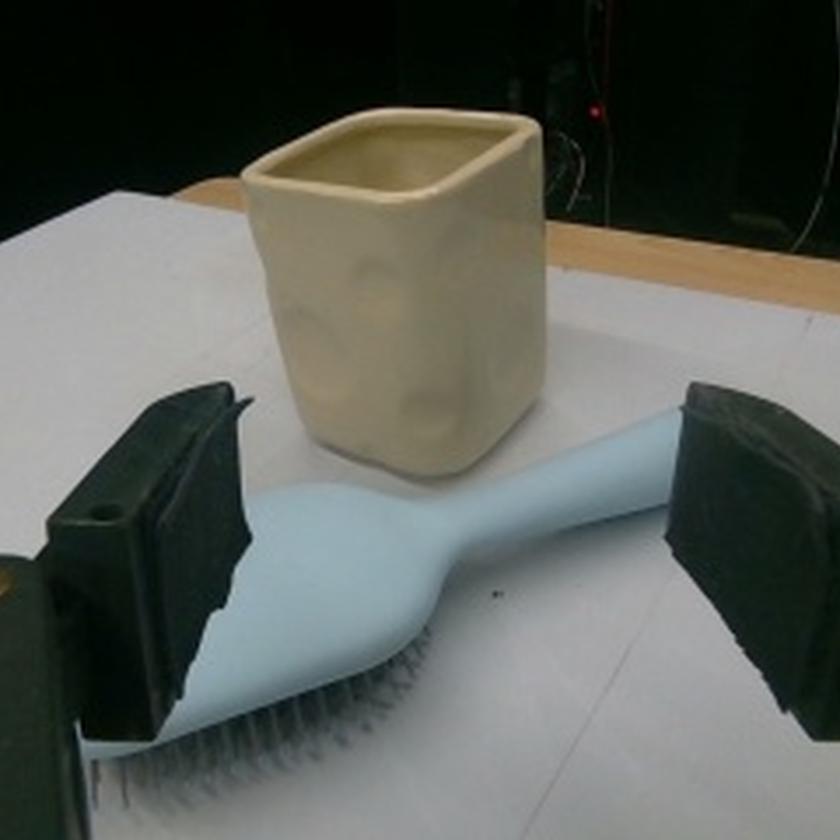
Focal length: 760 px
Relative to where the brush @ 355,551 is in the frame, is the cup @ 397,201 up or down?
up

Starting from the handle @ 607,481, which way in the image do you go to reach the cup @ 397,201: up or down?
up

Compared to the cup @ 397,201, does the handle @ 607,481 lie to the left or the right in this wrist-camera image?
right

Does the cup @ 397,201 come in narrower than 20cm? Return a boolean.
True

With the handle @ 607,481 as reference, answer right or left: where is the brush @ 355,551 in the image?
left

